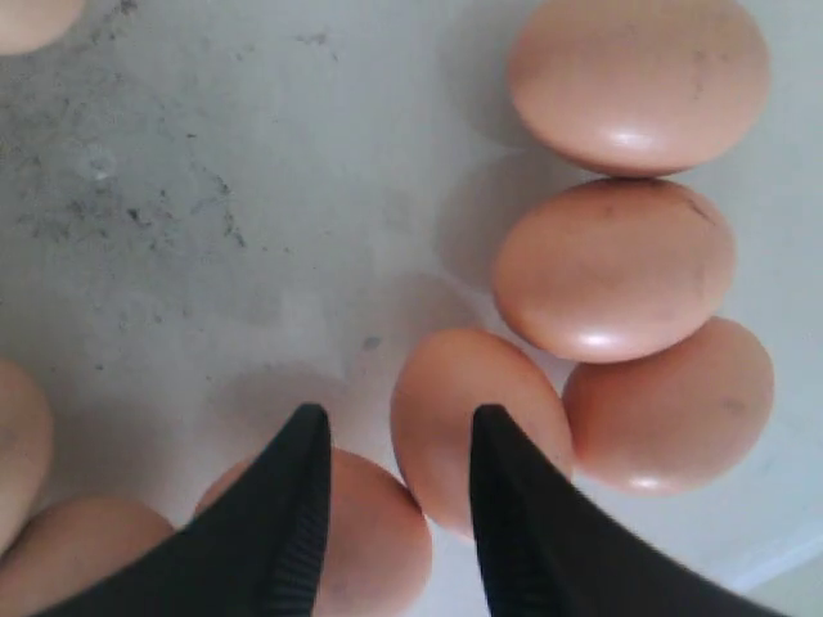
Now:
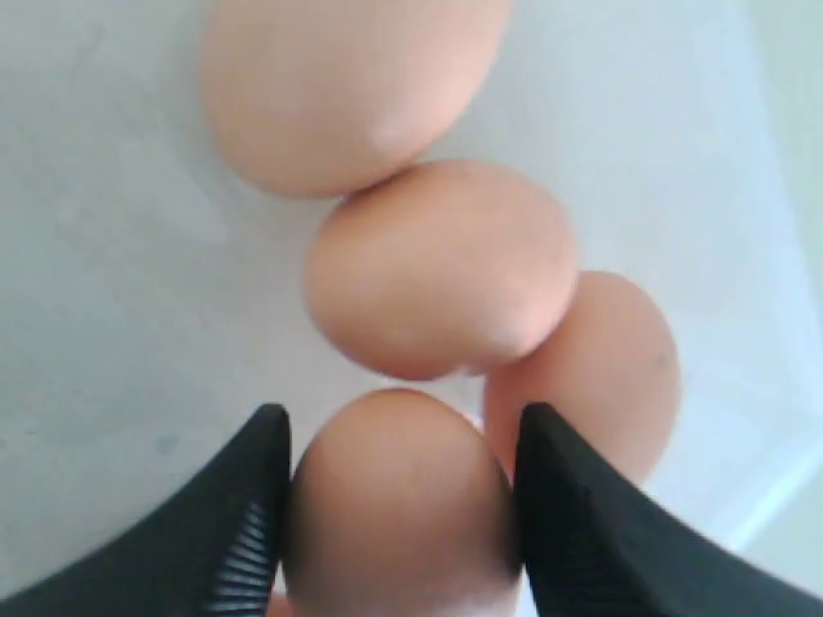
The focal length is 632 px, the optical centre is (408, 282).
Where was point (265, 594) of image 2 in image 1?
on the gripper
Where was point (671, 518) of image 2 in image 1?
on the gripper
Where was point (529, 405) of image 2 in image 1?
on the gripper
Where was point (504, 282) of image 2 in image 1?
[713, 292]
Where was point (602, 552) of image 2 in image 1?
on the gripper
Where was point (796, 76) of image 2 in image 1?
out of view
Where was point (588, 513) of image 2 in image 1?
on the gripper
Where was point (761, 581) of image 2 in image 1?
on the gripper
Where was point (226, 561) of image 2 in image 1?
on the gripper
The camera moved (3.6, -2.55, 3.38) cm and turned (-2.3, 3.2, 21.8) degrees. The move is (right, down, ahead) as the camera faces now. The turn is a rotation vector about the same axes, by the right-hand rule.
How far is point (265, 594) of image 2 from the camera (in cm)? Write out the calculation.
Same point in image 1: it moves with the camera, so can't triangulate
Estimated depth ~ 10.0 cm
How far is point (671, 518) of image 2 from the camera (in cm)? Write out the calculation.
Same point in image 1: it moves with the camera, so can't triangulate
Estimated depth ~ 8.1 cm
